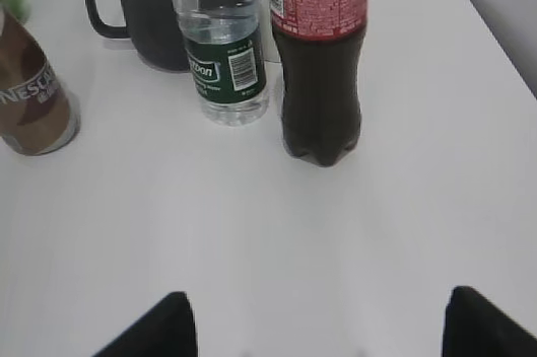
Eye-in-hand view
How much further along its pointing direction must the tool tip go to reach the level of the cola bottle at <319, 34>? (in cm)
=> 19.6 cm
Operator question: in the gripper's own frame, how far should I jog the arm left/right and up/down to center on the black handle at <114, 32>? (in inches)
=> Left 6.6 in and up 1.8 in
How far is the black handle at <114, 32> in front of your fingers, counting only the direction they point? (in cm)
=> 35.8 cm
